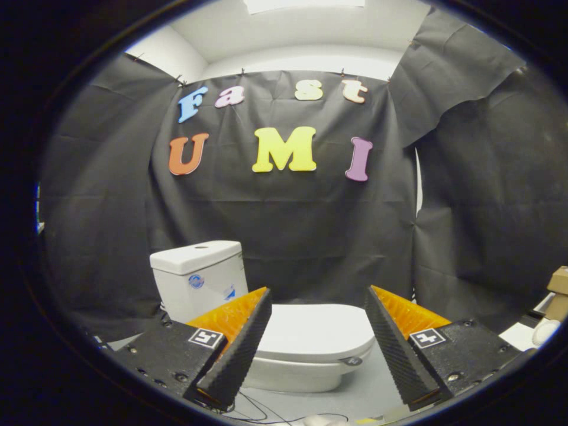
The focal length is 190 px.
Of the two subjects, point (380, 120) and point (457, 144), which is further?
point (380, 120)

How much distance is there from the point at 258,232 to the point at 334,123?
93.3cm

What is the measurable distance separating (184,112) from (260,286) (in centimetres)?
162.3

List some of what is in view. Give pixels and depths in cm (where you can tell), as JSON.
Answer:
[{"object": "cistern", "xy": [199, 277], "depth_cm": 45.0}, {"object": "bowl", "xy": [299, 371]}]

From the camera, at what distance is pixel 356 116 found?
1059mm

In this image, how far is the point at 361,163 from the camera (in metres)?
1.06

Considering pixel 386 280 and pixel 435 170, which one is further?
pixel 386 280

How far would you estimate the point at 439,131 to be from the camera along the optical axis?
0.58 metres

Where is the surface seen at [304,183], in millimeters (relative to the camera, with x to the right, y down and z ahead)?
(118, -204, 1118)

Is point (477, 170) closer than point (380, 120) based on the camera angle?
Yes

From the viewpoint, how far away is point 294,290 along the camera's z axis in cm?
122.6

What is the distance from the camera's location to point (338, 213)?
113.6 cm

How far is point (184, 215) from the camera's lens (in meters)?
1.19

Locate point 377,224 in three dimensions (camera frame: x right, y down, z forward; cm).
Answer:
(57.4, 8.2, 107.3)

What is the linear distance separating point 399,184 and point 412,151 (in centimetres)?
26.9

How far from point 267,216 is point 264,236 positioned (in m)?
0.15

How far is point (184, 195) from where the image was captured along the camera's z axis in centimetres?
119.0

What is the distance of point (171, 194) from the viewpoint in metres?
1.17
